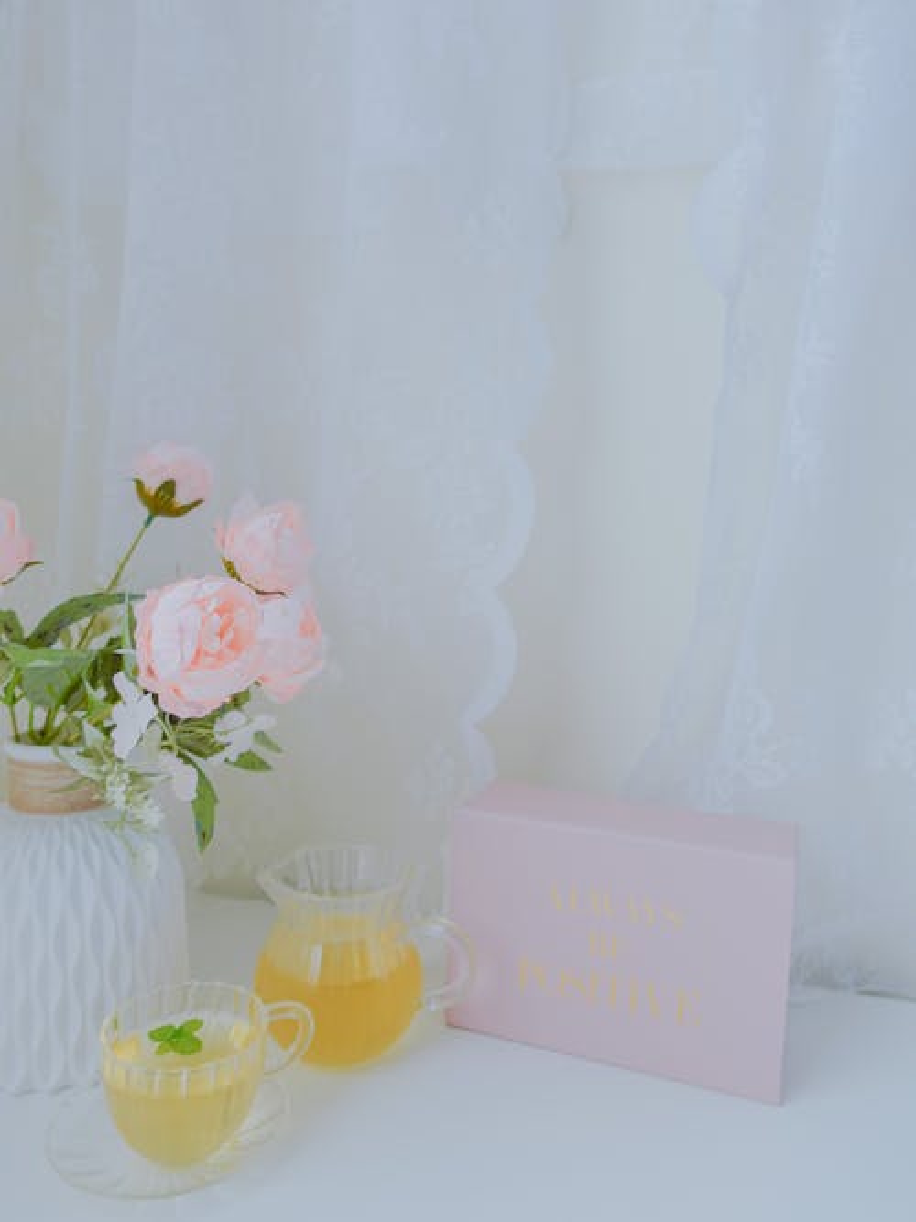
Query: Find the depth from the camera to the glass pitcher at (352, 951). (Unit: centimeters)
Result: About 107.6 centimeters.
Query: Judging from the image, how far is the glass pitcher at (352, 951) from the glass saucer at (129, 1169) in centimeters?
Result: It comes to 18.5 centimeters.
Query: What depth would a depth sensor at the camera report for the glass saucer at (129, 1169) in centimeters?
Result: Depth: 97.2 centimeters.
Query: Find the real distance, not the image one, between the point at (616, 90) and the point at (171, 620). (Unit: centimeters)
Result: Estimated: 50.0 centimeters.
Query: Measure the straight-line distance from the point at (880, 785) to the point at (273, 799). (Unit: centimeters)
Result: Around 43.9 centimeters, point to point.
